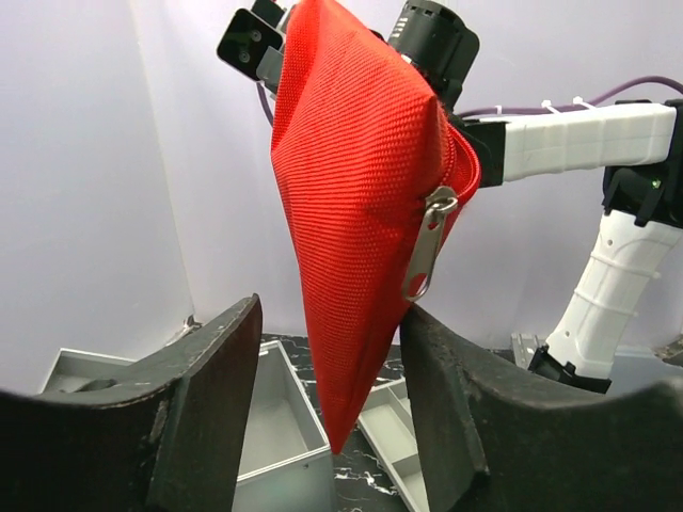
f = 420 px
So how far away from us is point x=227, y=385 in this picture?
Answer: 10.7 cm or so.
Is point x=235, y=107 nearer the camera than point x=549, y=354, or is it the reverse?
Answer: The nearer one is point x=549, y=354.
In this image, is point x=481, y=453 over 10 cm away from the camera?
Answer: no
Quick one: point x=503, y=294 or point x=386, y=221, which is farther out from the camera?
Answer: Point x=503, y=294, by depth.
Let me know the depth of point x=80, y=274.
Answer: That's 74.1 cm.
How far is it from point x=235, y=107 over to point x=549, y=354?
Answer: Around 70.3 cm.
